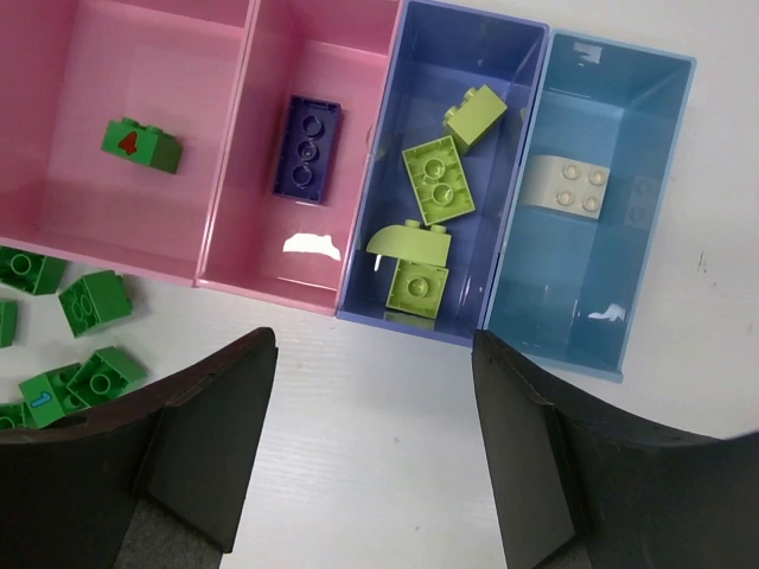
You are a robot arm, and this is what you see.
Question: What is the depth value of the dark purple-blue lego at (314, 119)?
Answer: About 29.0 cm

Question: Find: distance between gripper tips and the green brick at (96, 301).
Answer: About 21.8 cm

Question: How far does the arm still need to advance before the fingertips are even with the green lego at (131, 141)?
Answer: About 15.8 cm

Question: Please check if the fingers are aligned to the dark purple-blue lego at (314, 119) within 4 cm. Answer yes or no.
Answer: No

Question: How far left or right of the fingertips is the green lego at (131, 141)?
Answer: Left: 14.9 cm

